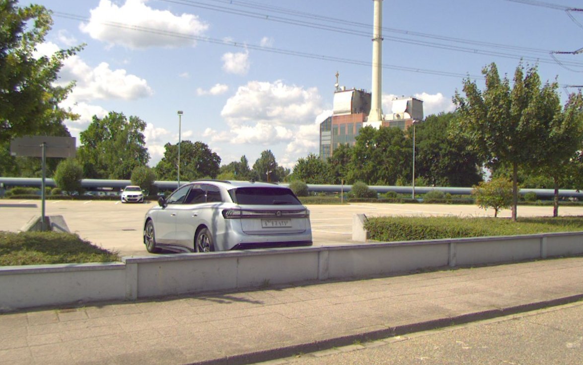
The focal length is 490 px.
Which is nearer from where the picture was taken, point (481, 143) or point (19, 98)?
point (19, 98)

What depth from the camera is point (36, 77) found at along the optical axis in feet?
24.2

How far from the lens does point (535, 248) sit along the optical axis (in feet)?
36.1

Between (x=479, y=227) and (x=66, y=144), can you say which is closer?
(x=66, y=144)

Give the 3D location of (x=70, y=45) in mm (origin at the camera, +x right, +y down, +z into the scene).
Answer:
(-3465, -2051, 7468)

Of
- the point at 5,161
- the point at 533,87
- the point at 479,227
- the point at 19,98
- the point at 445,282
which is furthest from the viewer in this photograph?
the point at 5,161

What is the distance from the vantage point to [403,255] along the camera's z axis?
876 cm

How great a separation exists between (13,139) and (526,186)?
68.3 meters

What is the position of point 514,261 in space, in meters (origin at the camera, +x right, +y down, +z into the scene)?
(4.39, 1.51, 9.99)

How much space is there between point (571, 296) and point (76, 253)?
7067 millimetres

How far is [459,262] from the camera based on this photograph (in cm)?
943

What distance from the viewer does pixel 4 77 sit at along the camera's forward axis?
6.43 meters

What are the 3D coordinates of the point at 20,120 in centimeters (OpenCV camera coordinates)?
(-420, -92, 731)

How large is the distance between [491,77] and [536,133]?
1.95 meters

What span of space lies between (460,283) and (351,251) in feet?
5.58

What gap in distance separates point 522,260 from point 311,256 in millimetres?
4890

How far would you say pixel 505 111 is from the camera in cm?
1366

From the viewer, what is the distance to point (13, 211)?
21.2m

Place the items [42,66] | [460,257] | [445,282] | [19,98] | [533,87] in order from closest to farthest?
[19,98] → [42,66] → [445,282] → [460,257] → [533,87]

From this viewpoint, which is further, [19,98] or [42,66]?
[42,66]

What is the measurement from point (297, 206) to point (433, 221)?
4.88 meters

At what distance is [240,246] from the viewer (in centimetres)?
768

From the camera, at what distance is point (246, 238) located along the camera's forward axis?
7.74 metres
